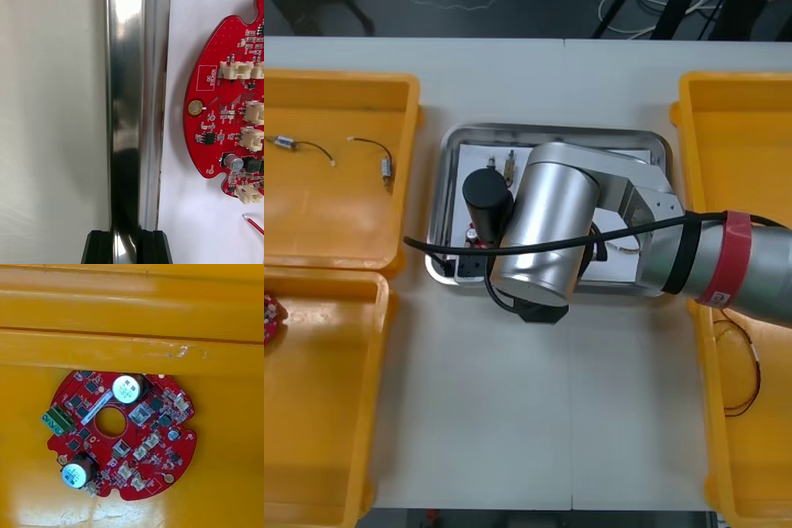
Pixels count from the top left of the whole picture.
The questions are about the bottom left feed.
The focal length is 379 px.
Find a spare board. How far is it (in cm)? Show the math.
Position in the image: (124, 434)
Edges: (53, 432), (196, 440)
Span in pixels = √((196 − 53)² + (440 − 432)²) = 143 px
Physical span ≈ 8.6 cm
Distance from the camera = focal length × physical span ÷ span in pixels = 379 × 8.6 ÷ 143 = 22.8 cm
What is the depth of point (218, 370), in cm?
15.8
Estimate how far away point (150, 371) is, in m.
0.159
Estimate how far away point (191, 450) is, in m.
0.231
